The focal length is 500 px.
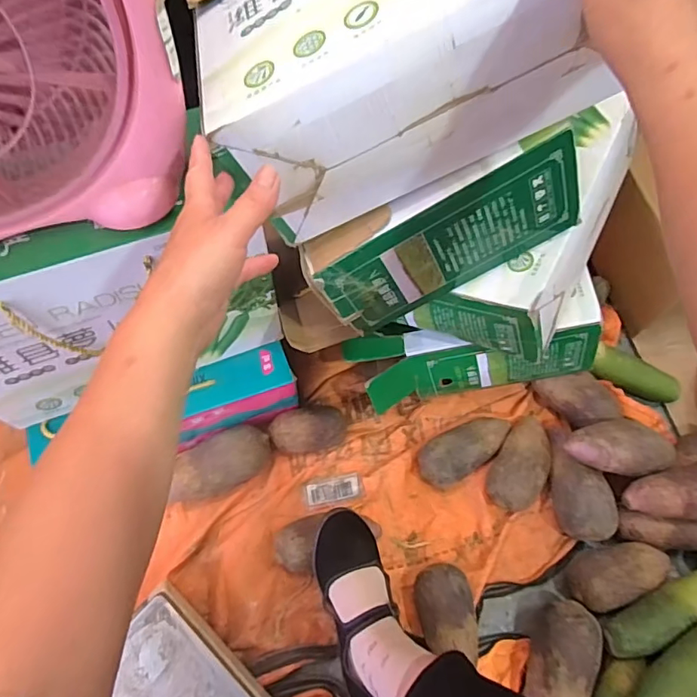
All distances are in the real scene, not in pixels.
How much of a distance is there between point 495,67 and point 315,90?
13.5 centimetres

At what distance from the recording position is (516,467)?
0.713 metres

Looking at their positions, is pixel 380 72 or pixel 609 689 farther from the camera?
pixel 609 689

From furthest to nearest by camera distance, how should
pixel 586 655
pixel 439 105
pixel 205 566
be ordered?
pixel 205 566 > pixel 586 655 > pixel 439 105

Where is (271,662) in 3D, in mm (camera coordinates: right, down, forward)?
(-98, 400, 639)

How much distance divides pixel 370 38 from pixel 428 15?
0.042 m

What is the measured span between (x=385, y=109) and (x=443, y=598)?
0.565m

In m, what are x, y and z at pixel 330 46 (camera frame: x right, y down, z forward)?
(-0.013, -0.220, 0.365)

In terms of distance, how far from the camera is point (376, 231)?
47.2 cm

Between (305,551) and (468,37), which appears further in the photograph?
(305,551)

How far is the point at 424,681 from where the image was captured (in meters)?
0.461

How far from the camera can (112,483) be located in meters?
0.232

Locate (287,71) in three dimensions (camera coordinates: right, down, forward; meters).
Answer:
(-0.045, -0.206, 0.373)

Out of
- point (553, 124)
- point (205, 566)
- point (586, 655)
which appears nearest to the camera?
point (553, 124)

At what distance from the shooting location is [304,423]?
2.417 feet

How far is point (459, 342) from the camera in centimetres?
67.9

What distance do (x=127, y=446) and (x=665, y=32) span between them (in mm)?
344

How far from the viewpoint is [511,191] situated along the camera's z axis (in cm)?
47.1

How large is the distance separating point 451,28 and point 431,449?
530 millimetres

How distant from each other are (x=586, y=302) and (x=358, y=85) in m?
0.444

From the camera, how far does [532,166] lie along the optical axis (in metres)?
0.456

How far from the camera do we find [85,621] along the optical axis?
0.206 metres

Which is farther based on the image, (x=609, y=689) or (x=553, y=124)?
(x=609, y=689)
